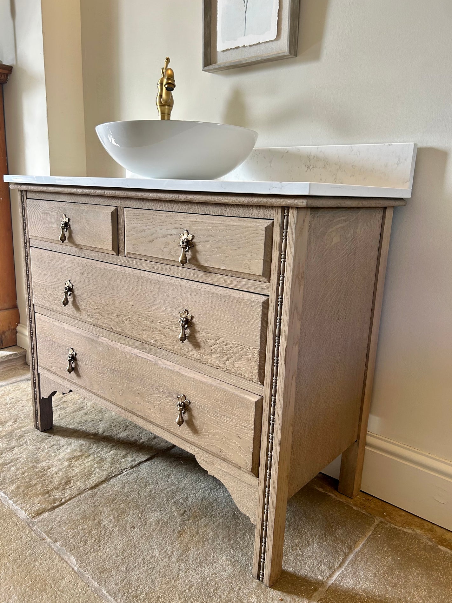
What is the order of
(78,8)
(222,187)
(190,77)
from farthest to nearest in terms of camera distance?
(78,8) > (190,77) > (222,187)

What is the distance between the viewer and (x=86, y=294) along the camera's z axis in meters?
1.26

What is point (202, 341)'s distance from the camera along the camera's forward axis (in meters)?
1.00

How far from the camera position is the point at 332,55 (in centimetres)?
120

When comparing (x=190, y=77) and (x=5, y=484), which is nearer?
(x=5, y=484)

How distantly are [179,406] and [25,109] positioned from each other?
1505mm

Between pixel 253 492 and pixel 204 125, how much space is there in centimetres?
82

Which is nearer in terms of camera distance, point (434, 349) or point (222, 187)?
point (222, 187)

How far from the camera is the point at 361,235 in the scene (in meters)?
1.02

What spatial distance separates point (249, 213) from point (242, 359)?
0.97 ft

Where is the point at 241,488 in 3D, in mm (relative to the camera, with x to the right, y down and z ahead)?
(33, 414, 1010)

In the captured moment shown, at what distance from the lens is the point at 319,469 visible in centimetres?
111

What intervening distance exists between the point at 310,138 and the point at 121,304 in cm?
69

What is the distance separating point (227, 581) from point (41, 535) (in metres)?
0.46

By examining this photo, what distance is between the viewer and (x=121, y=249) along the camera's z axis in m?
1.13

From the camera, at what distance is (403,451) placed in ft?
4.03

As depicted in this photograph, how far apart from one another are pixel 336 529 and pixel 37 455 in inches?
35.9

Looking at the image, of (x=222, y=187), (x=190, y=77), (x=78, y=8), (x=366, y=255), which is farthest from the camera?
(x=78, y=8)

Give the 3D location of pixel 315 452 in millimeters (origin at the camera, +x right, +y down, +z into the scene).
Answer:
(209, 355, 1071)

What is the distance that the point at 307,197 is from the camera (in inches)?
31.1

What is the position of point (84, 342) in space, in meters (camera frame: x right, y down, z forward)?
(-0.41, 0.12, 1.31)

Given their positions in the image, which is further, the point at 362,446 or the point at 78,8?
the point at 78,8

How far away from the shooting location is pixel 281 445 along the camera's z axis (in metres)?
0.92
